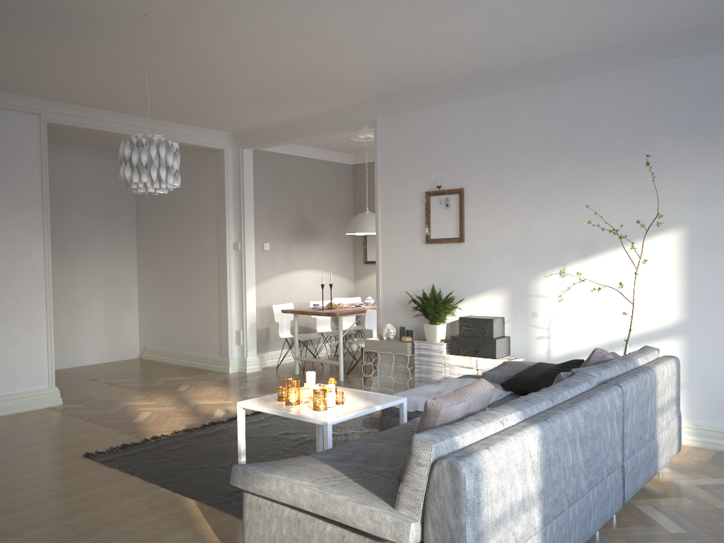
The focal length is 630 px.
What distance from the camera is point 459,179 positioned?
17.8ft

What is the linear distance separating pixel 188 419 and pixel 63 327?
3.53 meters

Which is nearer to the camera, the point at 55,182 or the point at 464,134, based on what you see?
the point at 464,134

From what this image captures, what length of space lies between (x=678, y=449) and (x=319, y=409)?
7.25 feet

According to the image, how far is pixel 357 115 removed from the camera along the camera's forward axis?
6095 millimetres

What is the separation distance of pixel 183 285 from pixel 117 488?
448cm

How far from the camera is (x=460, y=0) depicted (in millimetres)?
3589

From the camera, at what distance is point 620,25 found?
4.01m

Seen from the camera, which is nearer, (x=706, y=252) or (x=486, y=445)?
(x=486, y=445)

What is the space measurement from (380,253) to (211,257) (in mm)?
2475

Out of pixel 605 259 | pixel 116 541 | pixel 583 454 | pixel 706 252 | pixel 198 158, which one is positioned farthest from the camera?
pixel 198 158

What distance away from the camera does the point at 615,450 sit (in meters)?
2.94

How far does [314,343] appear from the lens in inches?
332

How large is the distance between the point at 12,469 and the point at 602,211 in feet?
14.5

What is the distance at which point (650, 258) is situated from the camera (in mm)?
4455

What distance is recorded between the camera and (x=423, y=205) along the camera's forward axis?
18.6 ft

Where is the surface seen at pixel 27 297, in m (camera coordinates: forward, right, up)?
(5.63, -3.00, -0.14)

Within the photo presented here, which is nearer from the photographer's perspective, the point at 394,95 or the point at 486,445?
the point at 486,445

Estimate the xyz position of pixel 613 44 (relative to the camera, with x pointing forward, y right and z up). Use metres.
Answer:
(4.37, 1.75, 1.65)

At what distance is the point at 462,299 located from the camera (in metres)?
5.45

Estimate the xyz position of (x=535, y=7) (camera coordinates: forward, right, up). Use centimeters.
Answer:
(371, 103, 162)

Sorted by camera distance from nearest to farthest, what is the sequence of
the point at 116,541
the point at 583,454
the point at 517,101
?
1. the point at 583,454
2. the point at 116,541
3. the point at 517,101

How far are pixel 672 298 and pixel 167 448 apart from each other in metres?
3.68
